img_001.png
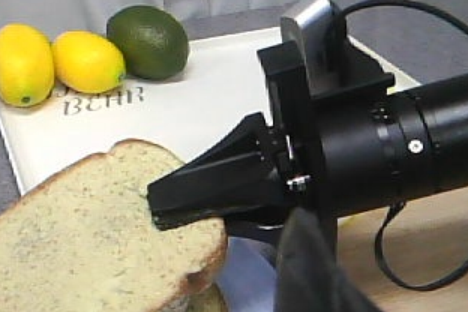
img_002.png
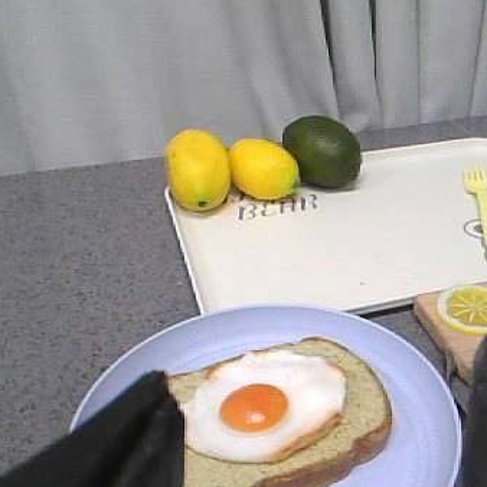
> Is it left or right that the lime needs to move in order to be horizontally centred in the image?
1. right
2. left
2. left
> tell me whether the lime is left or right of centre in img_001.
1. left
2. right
1. left
